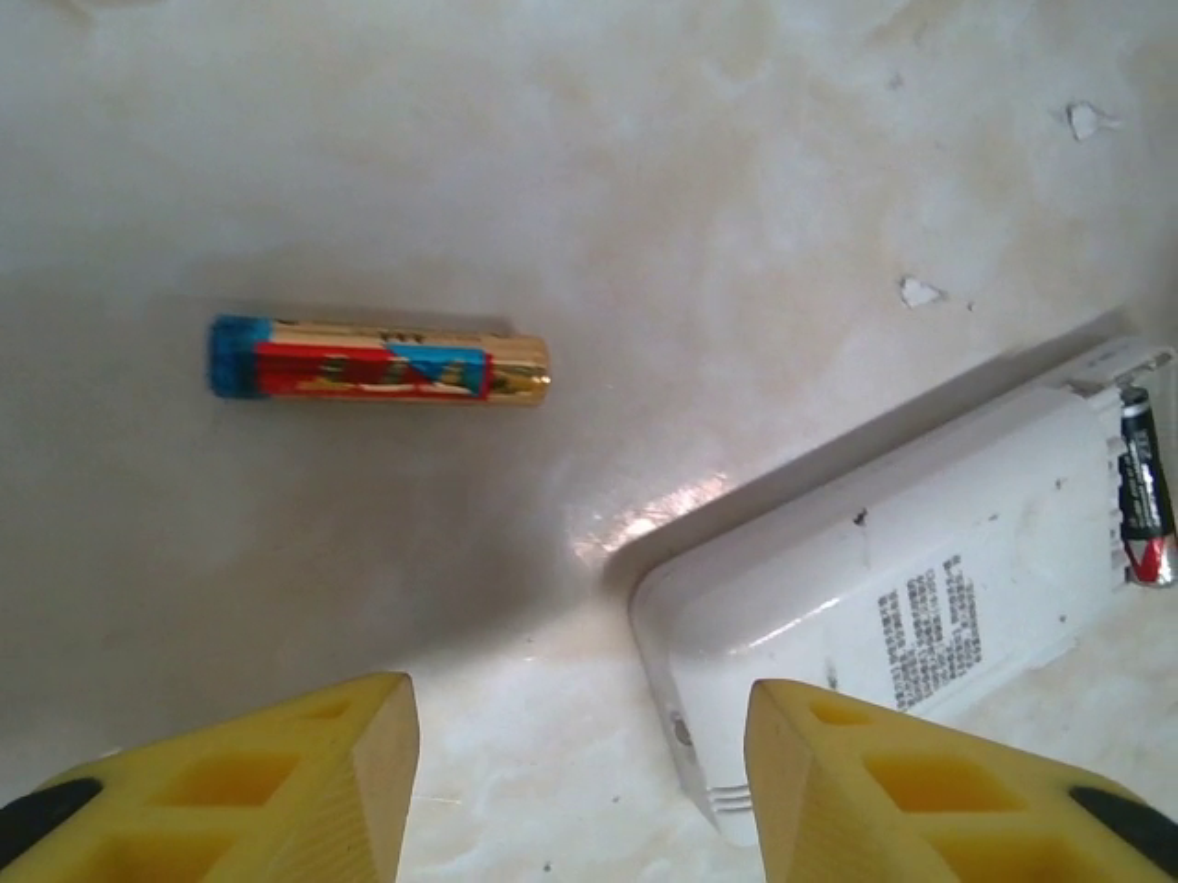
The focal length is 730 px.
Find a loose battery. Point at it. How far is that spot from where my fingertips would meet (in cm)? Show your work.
Where the fingertips would meet: at (583, 711), depth ≈ 9.4 cm
Loose battery: at (378, 359), depth ≈ 9.0 cm
Forward = object depth − fingertip depth = 9.0 − 9.4 = -0.4 cm
Right of the fingertips ≈ -2.6 cm
Down from the fingertips ≈ -4.5 cm
Distance = √(forward² + right² + down²) = √((-0.4)² + (-2.6)² + (-4.5)²) = 5.2 cm
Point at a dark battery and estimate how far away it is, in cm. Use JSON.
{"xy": [1145, 486], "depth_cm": 14.2}
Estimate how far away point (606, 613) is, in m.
0.121
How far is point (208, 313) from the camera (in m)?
0.090
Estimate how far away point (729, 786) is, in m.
0.118
